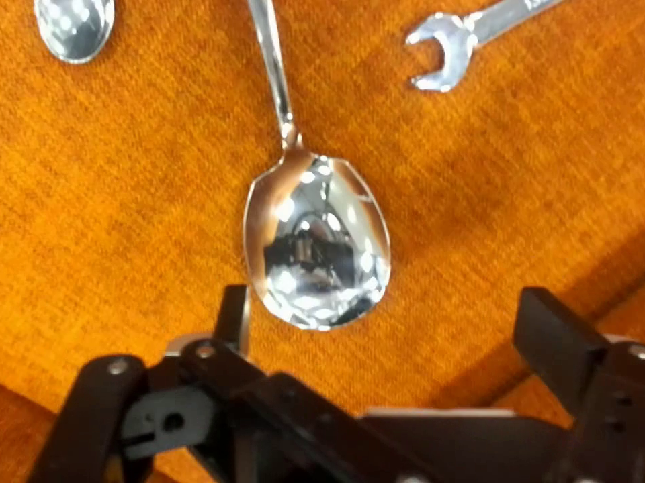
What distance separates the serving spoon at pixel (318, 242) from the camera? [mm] About 202 millimeters.
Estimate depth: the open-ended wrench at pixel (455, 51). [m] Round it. I'd say 0.19 meters.
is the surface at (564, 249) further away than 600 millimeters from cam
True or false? false
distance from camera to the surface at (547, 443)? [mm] Estimated at 91 millimeters.
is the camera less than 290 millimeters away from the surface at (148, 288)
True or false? true
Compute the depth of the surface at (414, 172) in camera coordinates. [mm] It's 209 millimeters away.
